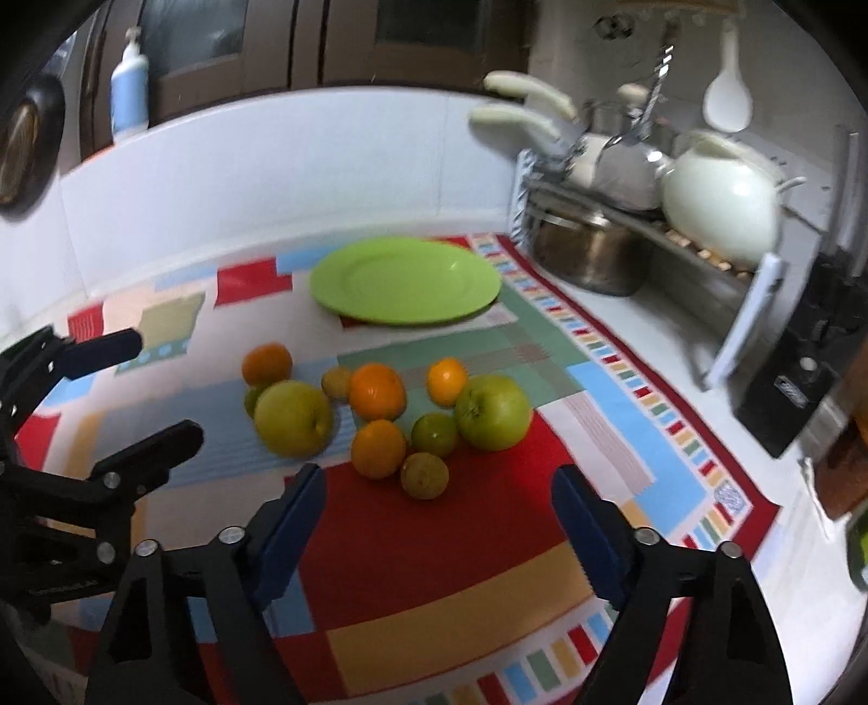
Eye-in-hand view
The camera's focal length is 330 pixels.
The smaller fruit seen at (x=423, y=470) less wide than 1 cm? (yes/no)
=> no
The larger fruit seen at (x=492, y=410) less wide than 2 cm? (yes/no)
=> no
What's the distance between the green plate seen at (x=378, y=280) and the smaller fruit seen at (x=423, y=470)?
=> About 26.8 cm, straight-line.
